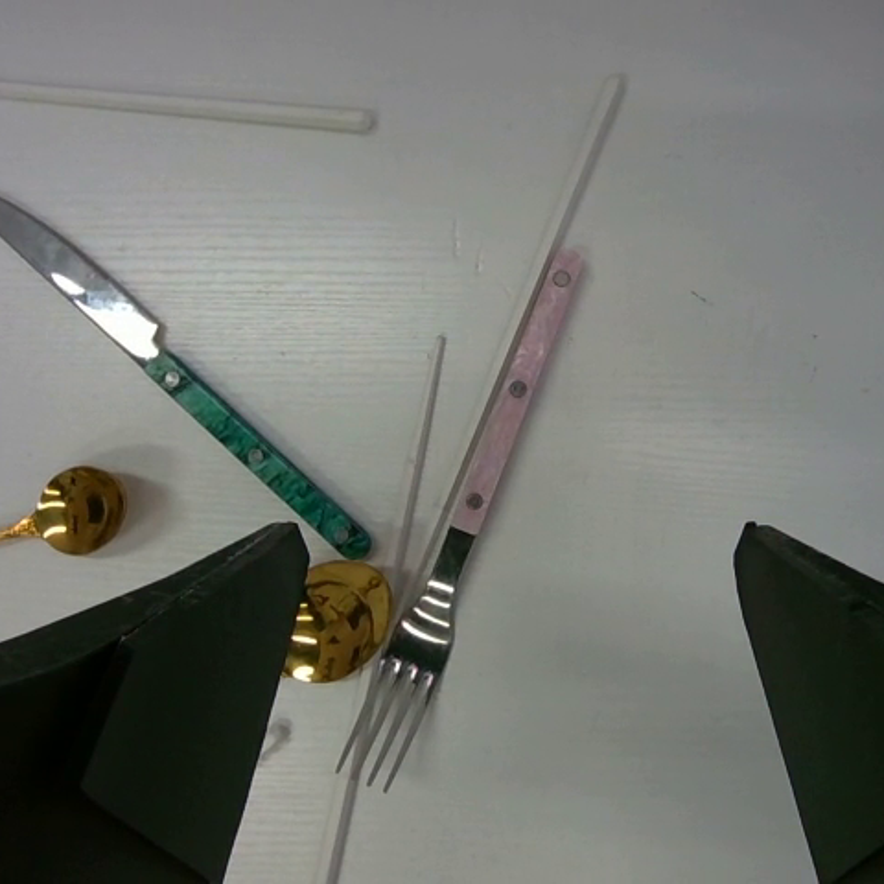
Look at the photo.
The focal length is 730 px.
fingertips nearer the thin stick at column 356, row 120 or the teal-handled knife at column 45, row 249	thin stick
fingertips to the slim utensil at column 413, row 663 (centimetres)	15.7
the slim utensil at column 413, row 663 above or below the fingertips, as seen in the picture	below
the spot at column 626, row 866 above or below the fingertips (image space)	below
